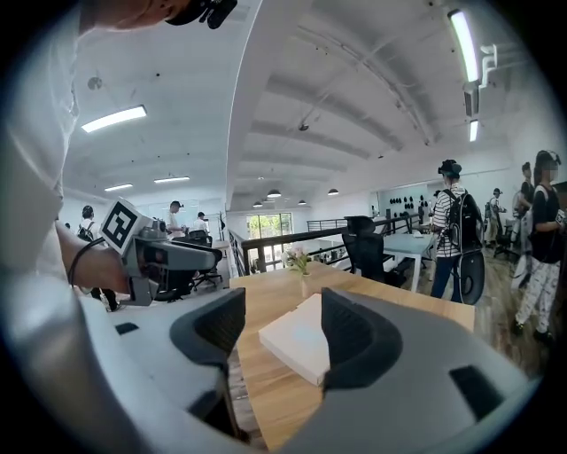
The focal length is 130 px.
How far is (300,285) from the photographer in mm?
791

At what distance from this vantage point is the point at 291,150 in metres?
4.436

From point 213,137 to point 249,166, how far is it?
2139mm

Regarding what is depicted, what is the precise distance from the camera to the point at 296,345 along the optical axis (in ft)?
0.968

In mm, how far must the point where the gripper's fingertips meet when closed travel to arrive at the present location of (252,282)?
868

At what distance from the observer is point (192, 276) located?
0.671ft

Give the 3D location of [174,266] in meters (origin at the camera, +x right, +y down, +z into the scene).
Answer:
(-0.159, 0.062, 0.158)

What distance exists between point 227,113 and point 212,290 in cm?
357.1

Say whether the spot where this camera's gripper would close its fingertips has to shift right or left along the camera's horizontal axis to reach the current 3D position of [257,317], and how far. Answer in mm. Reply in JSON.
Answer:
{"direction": "left", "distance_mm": 104}

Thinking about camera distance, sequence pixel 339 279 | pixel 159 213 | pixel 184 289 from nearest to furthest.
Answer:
pixel 339 279
pixel 184 289
pixel 159 213

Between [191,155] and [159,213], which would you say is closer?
[191,155]

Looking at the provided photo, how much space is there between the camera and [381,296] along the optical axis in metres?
0.520

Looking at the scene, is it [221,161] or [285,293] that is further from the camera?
[221,161]

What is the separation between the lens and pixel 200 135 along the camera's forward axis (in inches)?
105.20

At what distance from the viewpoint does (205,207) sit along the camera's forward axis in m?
4.680

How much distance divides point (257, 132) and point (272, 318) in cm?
384.2

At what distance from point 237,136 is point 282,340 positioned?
166.4 cm

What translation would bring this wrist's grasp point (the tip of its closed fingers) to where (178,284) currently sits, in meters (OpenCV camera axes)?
(-0.184, 0.057, 0.089)

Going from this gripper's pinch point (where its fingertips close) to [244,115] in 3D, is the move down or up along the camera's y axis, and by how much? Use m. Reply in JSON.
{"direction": "up", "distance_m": 1.014}

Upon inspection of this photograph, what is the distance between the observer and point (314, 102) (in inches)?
83.66

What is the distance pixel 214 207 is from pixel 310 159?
429.8 cm

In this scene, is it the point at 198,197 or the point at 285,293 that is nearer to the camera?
the point at 285,293

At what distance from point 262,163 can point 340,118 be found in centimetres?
315.8

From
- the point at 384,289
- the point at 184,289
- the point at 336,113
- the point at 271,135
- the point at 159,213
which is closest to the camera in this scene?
the point at 384,289

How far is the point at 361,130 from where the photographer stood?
127.60 inches

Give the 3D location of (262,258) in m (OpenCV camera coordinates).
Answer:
(-0.186, 0.315, 1.195)

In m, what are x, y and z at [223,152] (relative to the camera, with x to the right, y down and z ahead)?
(-1.819, -2.218, 3.620)
